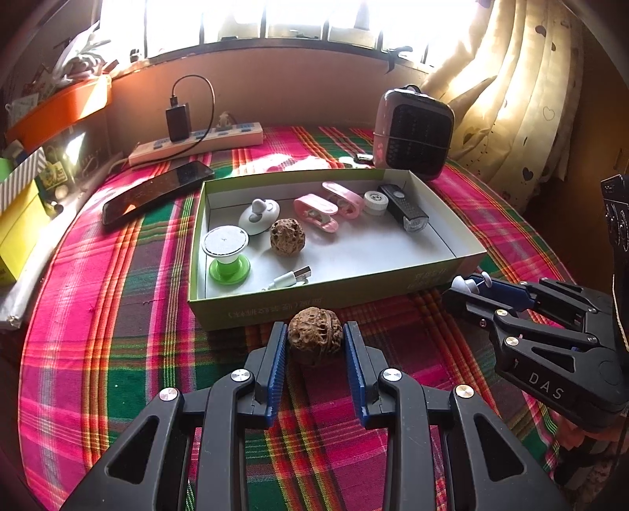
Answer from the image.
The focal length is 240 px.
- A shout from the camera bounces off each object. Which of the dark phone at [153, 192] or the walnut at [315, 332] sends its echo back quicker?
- The walnut.
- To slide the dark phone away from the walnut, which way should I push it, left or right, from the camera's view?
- Left.
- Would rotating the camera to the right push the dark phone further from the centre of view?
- Yes.
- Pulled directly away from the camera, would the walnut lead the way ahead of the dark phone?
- No.
